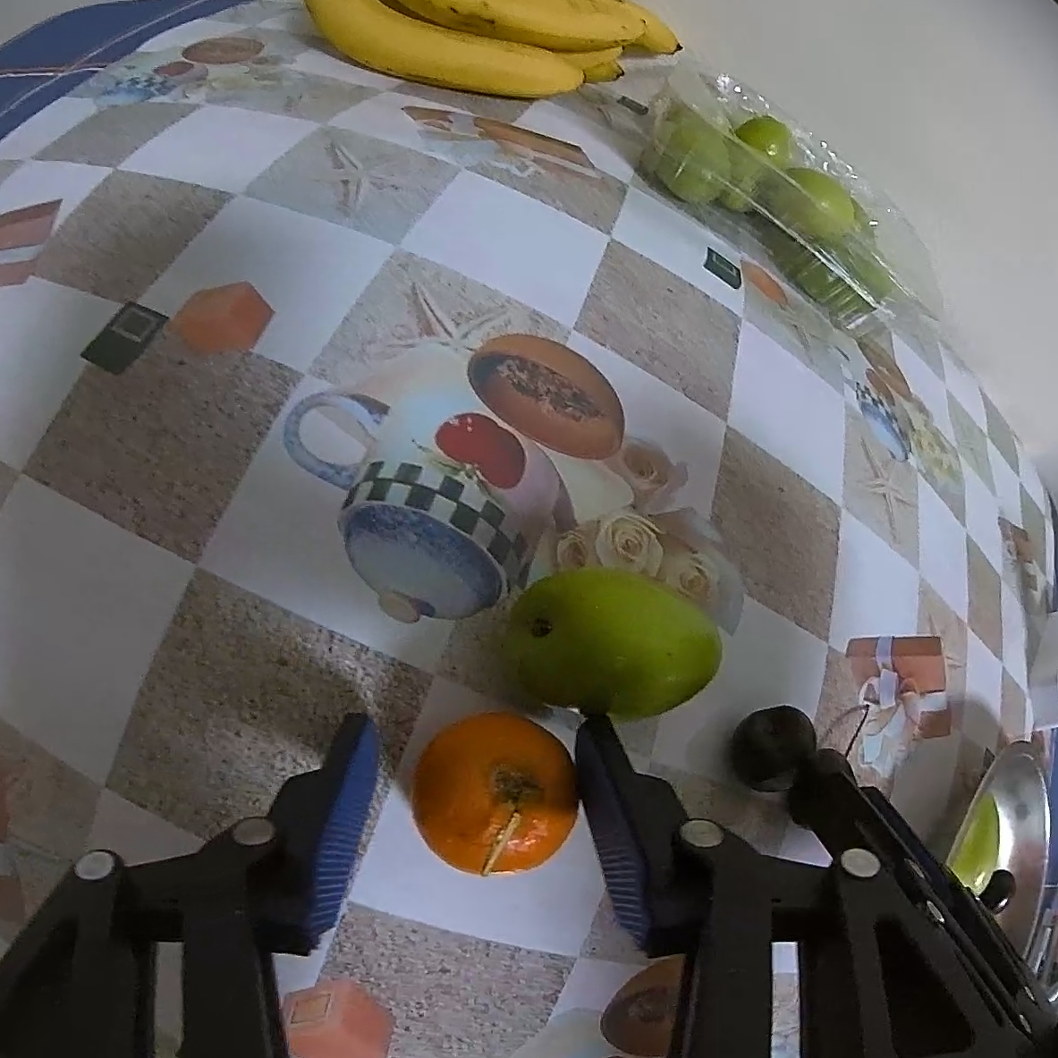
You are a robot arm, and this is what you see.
width across the tangerine	0.034m
